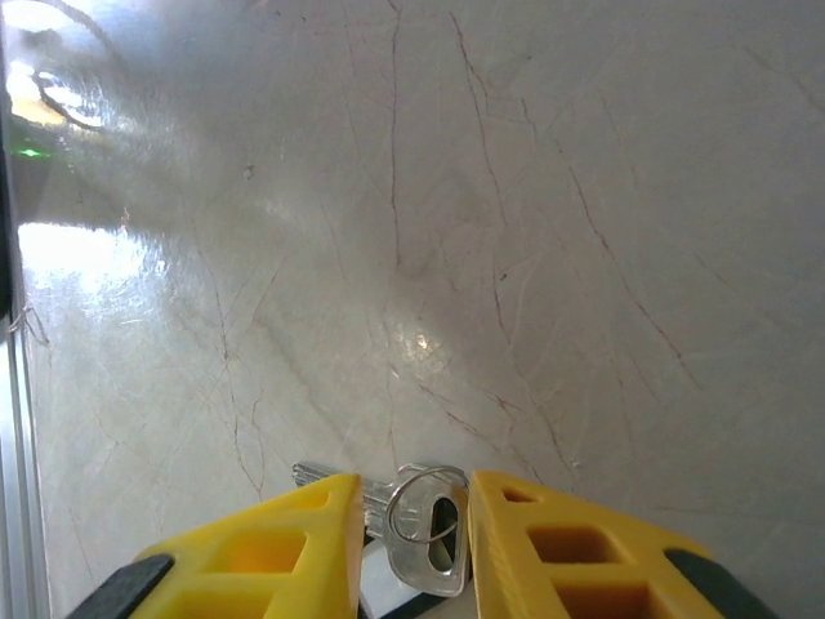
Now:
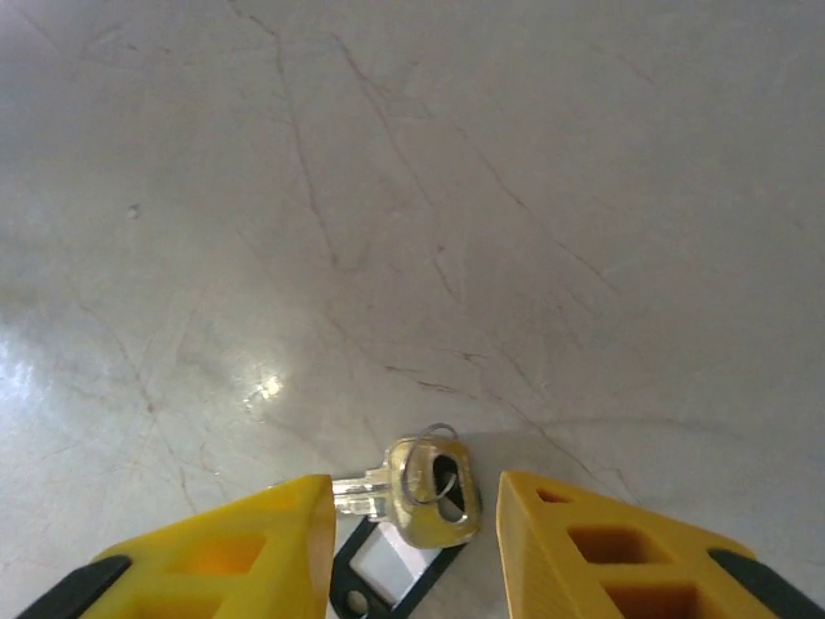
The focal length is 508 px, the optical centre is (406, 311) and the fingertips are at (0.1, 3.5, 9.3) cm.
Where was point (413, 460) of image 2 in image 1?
[412, 490]
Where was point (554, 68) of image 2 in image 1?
[696, 81]
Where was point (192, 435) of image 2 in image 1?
[250, 390]
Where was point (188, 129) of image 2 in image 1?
[304, 100]
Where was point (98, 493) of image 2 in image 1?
[179, 412]
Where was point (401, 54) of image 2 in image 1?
[515, 45]
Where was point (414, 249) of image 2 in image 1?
[476, 270]
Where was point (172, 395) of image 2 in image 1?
[243, 349]
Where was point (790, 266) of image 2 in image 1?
out of view
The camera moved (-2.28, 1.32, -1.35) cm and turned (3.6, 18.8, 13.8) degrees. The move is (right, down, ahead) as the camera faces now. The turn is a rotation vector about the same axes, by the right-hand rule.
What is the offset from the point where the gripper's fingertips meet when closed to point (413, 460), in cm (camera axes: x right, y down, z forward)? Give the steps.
In image 1: (412, 490)
Lens distortion: small
Corrected for the turn = (412, 490) rotated by (-3.6, -18.8, -13.8) degrees = (290, 548)
Shift in x = 290 - 413 = -123 px
Pixels from centre = 290 - 406 = -116 px
Depth = (focal length * move right - pixels from centre * move ahead) / shift = (508 * (-2.28) - (-116) * (-1.35)) / (-123) = (-1158.24 - 156.6) / (-123) = -1314.84 / (-123) = 10.7 cm
Right of the camera = (x - centre x) * depth / focal length = (413 - 406) * 10.7 / 508 = 0.1 cm
Down from the camera = (y - centre y) * depth / focal length = (460 - 311) * 10.7 / 508 = 3.1 cm
From the fingertips = (right, down, depth) - fingertips = (0.1, 3.1, 10.7) - (0.1, 3.5, 9.3) = (0.0, -0.4, 1.4) cm
If I closed now, would that point be between the fingertips? maybe
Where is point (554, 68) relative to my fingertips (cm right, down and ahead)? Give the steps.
In image 1: (696, 81)
Lens distortion: small
Corrected for the turn = (696, 81) rotated by (-3.6, -18.8, -13.8) degrees = (451, 103)
Shift in x = 451 - 554 = -103 px
Pixels from centre = 451 - 406 = 45 px
Depth = (focal length * move right - pixels from centre * move ahead) / shift = (508 * (-2.28) - 45 * (-1.35)) / (-103) = (-1158.24 - (-60.75)) / (-103) = -1097.49 / (-103) = 10.7 cm
Right of the camera = (x - centre x) * depth / focal length = (554 - 406) * 10.7 / 508 = 3.1 cm
Down from the camera = (y - centre y) * depth / focal length = (68 - 311) * 10.7 / 508 = -5.1 cm
From the fingertips = (right, down, depth) - fingertips = (3.1, -5.1, 10.7) - (0.1, 3.5, 9.3) = (3.0, -8.6, 1.4) cm
If I closed now, would that point be between the fingertips? no
